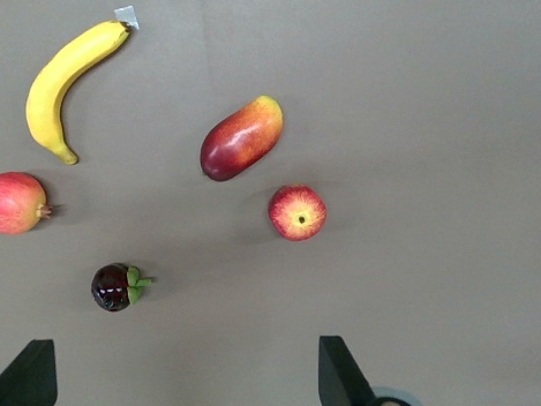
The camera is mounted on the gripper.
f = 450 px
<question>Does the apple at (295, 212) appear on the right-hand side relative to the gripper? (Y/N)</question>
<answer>Y</answer>
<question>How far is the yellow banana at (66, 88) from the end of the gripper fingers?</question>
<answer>45.0 centimeters</answer>
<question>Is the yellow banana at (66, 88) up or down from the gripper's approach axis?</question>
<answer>up</answer>
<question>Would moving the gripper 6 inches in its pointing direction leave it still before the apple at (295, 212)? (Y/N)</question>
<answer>Y</answer>
